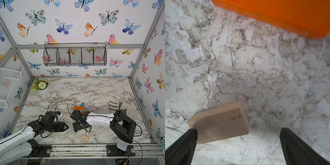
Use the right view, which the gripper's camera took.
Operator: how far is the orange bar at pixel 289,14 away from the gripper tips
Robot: around 0.105 m
